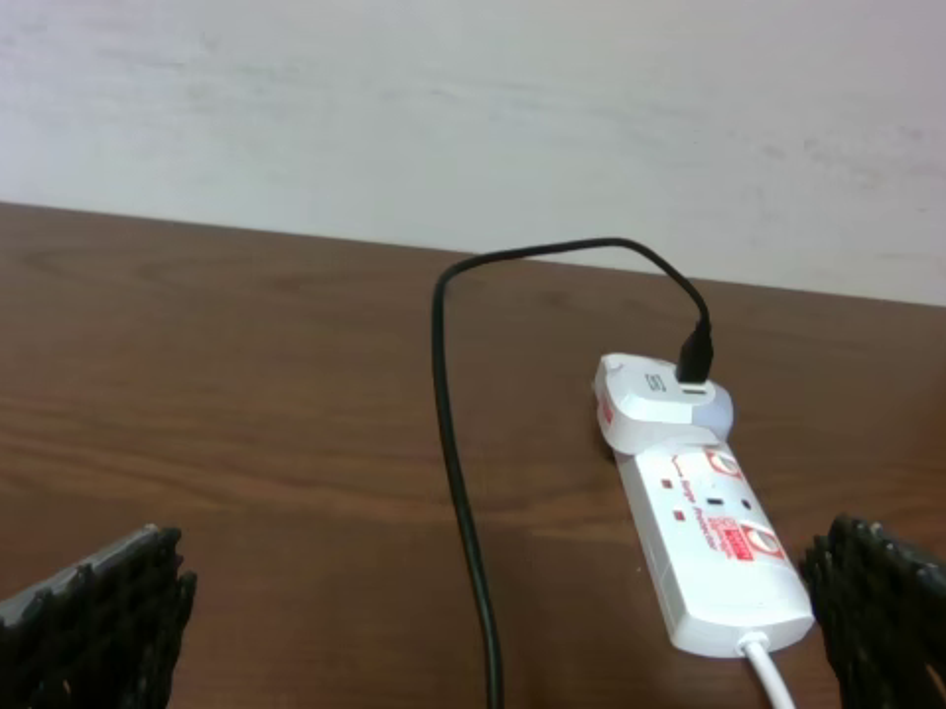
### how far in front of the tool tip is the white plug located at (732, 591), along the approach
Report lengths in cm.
around 13.3 cm

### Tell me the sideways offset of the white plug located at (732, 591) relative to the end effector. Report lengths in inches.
right 4.1 in

